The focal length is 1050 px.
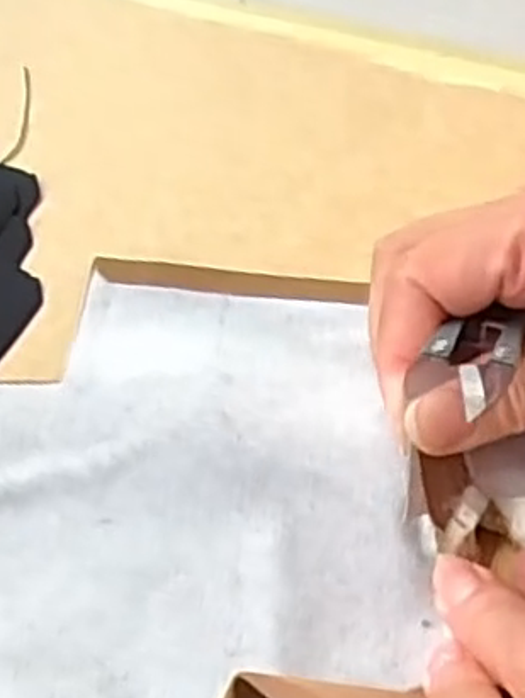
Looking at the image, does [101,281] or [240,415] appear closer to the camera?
[240,415]

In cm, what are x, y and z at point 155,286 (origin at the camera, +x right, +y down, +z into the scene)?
(-3.2, -1.9, 32.2)

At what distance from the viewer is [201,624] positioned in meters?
0.265

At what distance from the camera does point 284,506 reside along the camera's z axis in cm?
27.9

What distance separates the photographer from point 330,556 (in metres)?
0.274

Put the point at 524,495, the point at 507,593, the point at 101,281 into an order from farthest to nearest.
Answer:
the point at 101,281 > the point at 524,495 > the point at 507,593

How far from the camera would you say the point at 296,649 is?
261 mm

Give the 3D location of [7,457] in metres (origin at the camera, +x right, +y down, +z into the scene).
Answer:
(-0.067, 0.028, 0.288)

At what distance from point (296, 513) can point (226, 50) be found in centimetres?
19.4

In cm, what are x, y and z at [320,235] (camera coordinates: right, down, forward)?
(1.9, -3.7, 34.2)

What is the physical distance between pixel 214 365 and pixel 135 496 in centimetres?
4.4

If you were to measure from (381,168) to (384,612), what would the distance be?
155mm

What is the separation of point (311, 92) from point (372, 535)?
0.175m

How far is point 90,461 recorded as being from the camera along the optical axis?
28.7 cm

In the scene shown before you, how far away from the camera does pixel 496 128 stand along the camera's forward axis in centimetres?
36.3

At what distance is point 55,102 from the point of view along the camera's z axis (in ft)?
1.217

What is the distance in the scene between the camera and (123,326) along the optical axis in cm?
31.2

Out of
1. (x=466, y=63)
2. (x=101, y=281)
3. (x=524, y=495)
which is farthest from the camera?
(x=466, y=63)

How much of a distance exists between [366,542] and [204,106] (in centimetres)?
17.7

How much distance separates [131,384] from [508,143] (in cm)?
16.0

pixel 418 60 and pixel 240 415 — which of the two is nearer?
pixel 240 415

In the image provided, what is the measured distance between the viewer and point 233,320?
31.8 centimetres

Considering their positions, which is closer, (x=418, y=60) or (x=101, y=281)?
(x=101, y=281)
